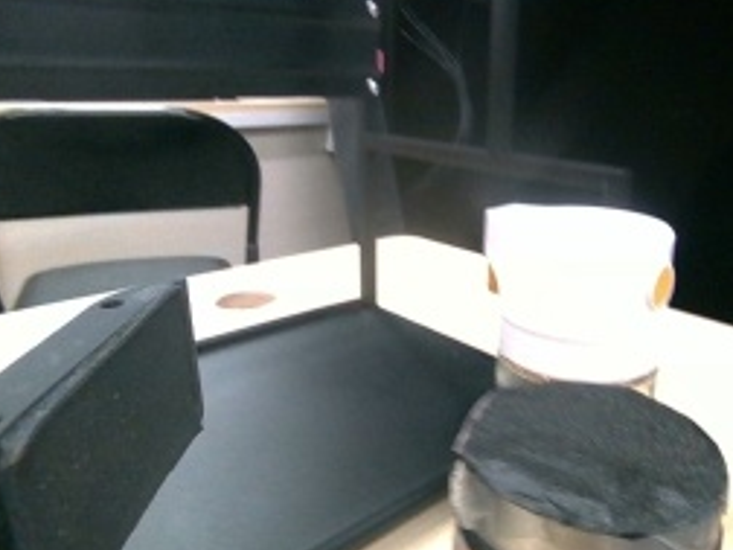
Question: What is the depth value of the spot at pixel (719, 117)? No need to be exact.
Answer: Approx. 40 in

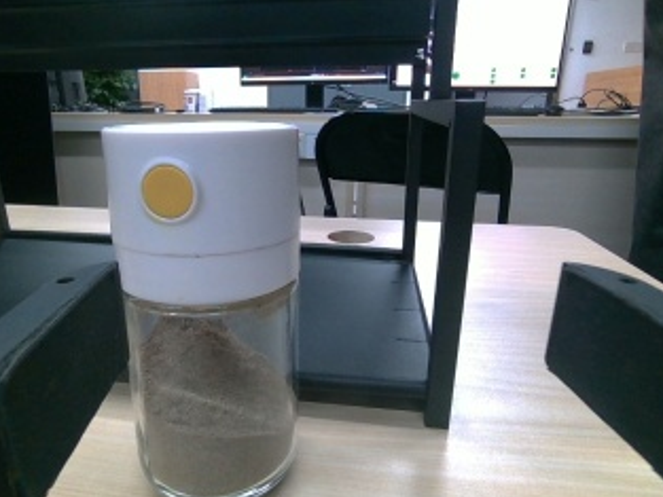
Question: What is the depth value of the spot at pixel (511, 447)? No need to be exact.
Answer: Approx. 9 in

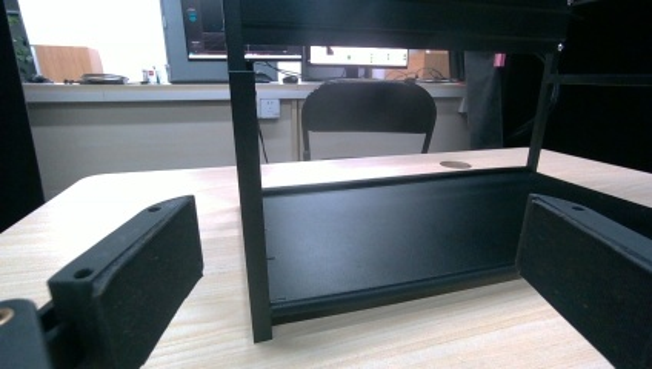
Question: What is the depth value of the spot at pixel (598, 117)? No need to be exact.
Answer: Approx. 47 in

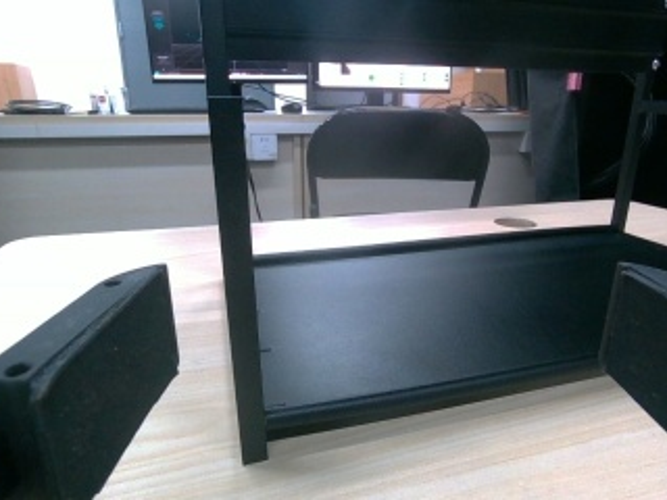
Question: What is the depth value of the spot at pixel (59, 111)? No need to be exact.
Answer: Approx. 59 in

